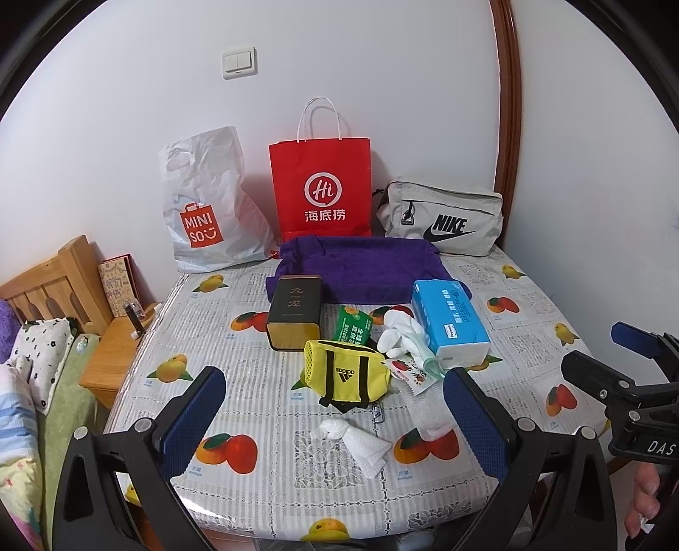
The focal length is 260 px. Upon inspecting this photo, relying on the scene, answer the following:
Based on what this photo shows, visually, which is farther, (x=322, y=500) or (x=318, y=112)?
(x=318, y=112)

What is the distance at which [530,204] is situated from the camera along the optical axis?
0.618m

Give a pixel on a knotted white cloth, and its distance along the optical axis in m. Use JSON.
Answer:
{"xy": [352, 437], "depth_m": 0.279}

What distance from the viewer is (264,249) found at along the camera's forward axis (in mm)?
602

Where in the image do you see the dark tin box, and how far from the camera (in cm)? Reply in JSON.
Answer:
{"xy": [295, 312], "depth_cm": 37.4}

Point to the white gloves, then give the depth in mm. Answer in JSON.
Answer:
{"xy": [399, 335], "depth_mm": 345}

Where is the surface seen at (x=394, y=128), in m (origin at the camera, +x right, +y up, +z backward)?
(0.163, 0.458, -0.601)

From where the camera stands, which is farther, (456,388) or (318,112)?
(318,112)

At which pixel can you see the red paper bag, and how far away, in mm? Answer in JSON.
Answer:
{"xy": [321, 191], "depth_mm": 567}

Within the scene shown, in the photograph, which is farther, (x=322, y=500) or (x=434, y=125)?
(x=434, y=125)

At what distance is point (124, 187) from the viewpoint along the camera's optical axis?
0.561 metres

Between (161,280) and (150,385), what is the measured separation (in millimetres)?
572

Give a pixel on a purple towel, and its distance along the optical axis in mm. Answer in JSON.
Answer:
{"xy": [361, 265], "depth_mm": 584}

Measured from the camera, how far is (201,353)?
0.389 metres

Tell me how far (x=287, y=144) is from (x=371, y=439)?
572mm

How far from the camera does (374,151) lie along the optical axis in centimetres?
63.5

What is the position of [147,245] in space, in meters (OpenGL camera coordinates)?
(-0.614, 0.160, -0.682)

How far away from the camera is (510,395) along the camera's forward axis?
30.0 centimetres

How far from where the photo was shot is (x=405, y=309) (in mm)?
467

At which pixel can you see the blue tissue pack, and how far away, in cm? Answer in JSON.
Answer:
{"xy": [450, 324], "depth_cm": 34.8}

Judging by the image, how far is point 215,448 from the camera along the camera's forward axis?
0.260 m

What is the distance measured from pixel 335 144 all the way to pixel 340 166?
0.053m

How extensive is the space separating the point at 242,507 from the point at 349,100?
834mm
